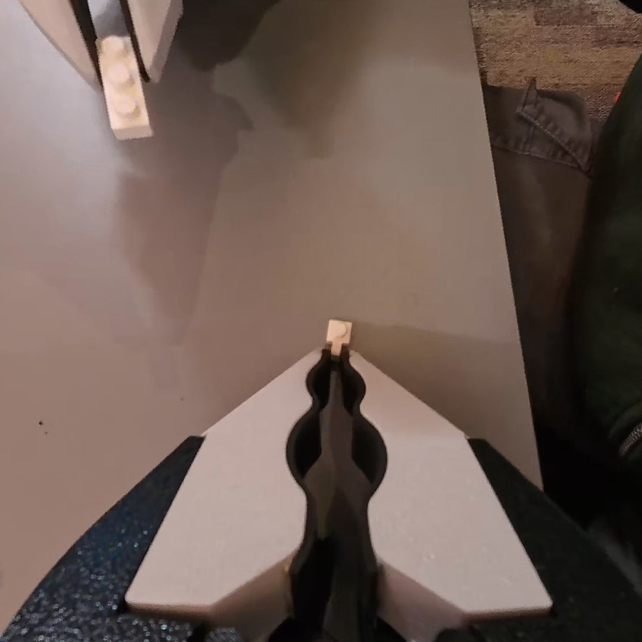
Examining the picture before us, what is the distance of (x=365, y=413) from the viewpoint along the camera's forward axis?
0.330ft

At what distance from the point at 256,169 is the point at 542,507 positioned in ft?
0.529

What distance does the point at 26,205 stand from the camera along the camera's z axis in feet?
0.597

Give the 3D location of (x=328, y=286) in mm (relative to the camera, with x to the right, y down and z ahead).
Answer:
(3, -10, 168)

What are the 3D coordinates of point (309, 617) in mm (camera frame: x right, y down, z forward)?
(-4, 89, 119)

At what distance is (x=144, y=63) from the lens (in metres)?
0.114

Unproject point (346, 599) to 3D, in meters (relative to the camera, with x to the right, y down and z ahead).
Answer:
(0.008, 0.085, 0.121)

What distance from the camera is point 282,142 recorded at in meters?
0.196

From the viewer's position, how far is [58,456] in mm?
140

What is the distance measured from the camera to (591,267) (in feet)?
0.841

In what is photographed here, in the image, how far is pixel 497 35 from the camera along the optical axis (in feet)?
4.167

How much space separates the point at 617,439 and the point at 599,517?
74mm

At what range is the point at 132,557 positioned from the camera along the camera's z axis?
66 mm

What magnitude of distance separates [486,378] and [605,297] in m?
0.132

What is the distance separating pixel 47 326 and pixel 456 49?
20.4 centimetres

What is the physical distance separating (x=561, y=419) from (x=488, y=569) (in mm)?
259

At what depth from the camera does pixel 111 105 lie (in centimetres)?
10.9
